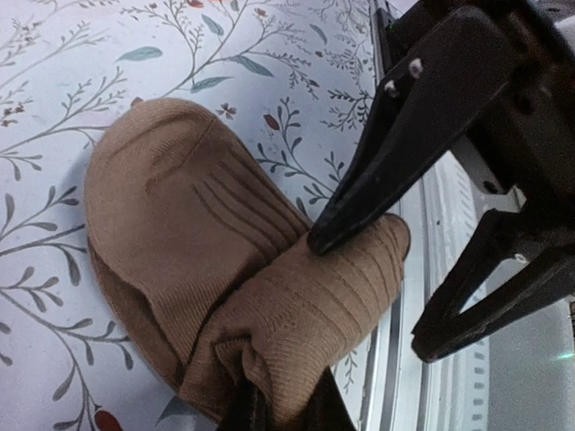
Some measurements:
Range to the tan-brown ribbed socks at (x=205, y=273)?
96 mm
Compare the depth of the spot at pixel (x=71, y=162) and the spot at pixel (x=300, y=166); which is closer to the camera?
The spot at pixel (x=71, y=162)
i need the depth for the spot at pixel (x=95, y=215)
84 mm
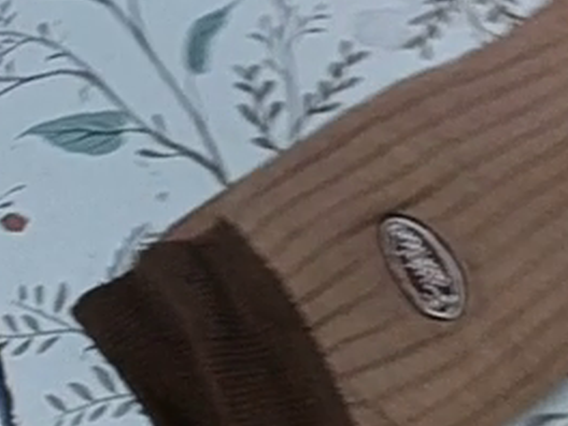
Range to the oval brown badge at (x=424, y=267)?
163 mm
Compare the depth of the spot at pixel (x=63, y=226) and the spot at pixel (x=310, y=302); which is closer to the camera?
The spot at pixel (x=310, y=302)
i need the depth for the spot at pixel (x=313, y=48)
203 mm
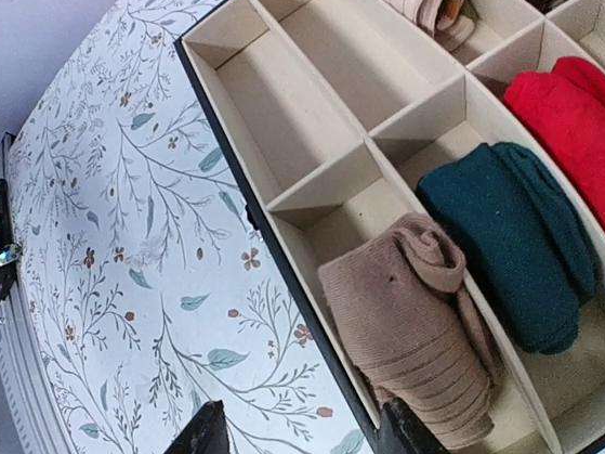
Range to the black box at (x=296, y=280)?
159 mm
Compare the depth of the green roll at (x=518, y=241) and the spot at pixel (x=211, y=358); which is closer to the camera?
The green roll at (x=518, y=241)
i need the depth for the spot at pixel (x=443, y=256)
128 mm
